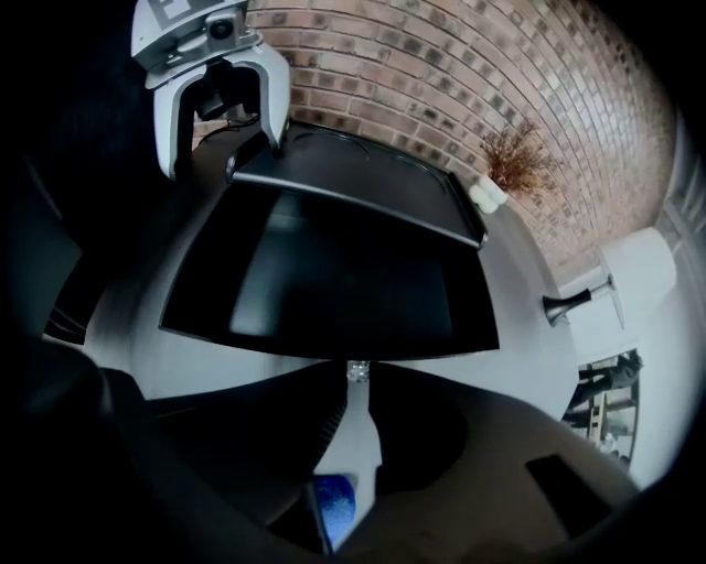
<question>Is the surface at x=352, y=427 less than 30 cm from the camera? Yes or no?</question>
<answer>Yes</answer>
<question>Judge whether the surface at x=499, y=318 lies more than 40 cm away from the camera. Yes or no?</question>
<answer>No</answer>
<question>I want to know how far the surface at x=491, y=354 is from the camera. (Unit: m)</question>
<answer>The range from the camera to the surface at x=491, y=354 is 0.183 m.</answer>
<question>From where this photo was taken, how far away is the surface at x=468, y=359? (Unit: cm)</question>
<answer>The z-distance from the camera to the surface at x=468, y=359 is 16.9 cm.</answer>
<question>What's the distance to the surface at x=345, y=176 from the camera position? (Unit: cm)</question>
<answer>Measured from the camera, the surface at x=345, y=176 is 12.9 cm away.</answer>
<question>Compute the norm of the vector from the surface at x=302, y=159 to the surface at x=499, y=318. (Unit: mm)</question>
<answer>The distance from the surface at x=302, y=159 to the surface at x=499, y=318 is 343 mm.</answer>
